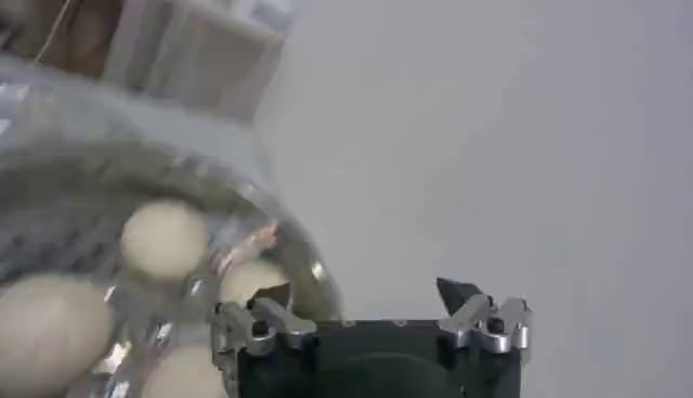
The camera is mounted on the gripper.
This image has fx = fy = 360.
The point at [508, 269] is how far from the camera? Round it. Roughly 16in.
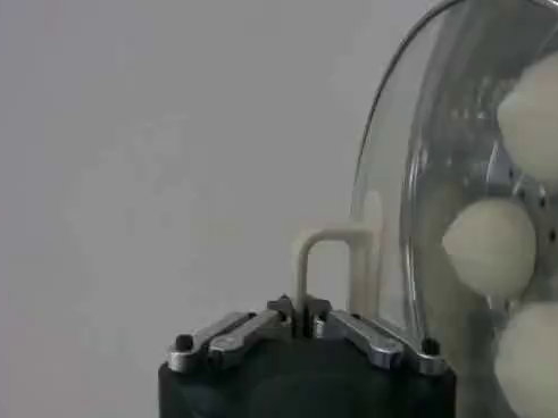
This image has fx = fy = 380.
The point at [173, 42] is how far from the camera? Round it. Roughly 21in.
